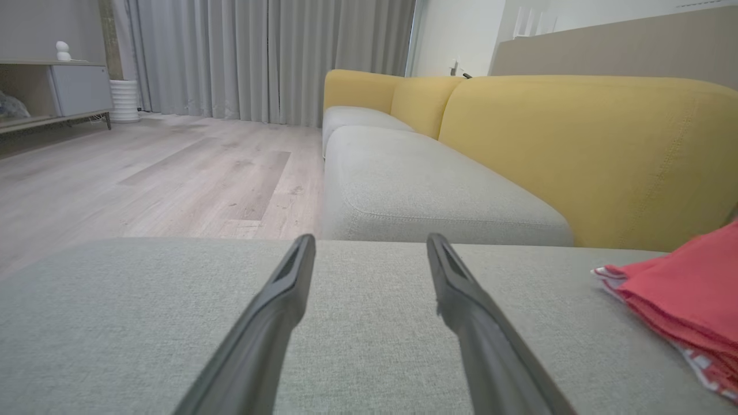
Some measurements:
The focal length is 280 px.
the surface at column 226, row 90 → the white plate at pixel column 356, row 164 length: Not found
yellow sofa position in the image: column 576, row 150
